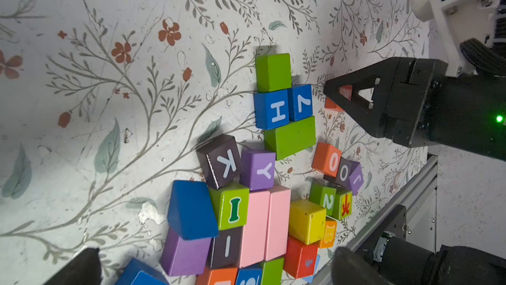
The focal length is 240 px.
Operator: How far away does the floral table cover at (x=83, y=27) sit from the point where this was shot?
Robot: 14.6 centimeters
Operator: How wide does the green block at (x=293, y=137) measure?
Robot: 3.0 centimeters
